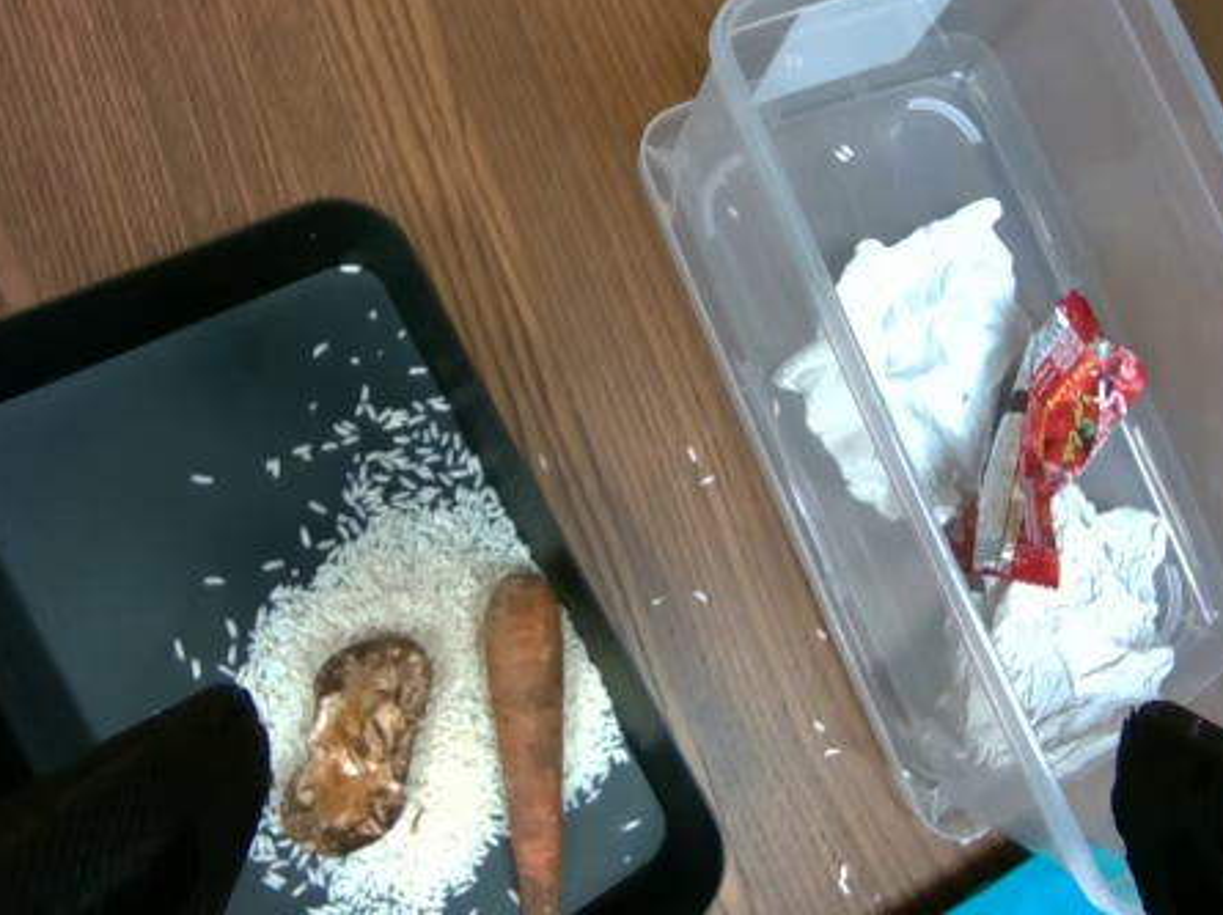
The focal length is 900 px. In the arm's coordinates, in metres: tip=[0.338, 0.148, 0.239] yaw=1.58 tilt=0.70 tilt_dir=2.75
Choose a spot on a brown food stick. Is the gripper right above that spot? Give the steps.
Brown food stick: pixel (523, 638)
Where the gripper would land: (484, 629)
Gap right in the picture ~ 0.012 m
Gap up in the picture ~ -0.003 m
Picture right, in the arm's axes = (cos(yaw), sin(yaw)) = (cos(1.58), sin(1.58)) = (-0.009, 1.000)
Picture up, in the arm's axes = (-sin(yaw), cos(yaw)) = (-1.000, -0.009)
Move = gap right * picture right + gap up * picture up = 0.012 * (-0.009, 1.000) + (-0.003) * (-1.000, -0.009) = (0.003, 0.012) m
Target = tip + move = (0.338, 0.148) + (0.003, 0.012) = (0.341, 0.160) m
Distance to move = sqrt(0.003**2 + 0.012**2) = 0.012 m
Lined up (within 0.02 m)? 0.012 < 0.02, so yes
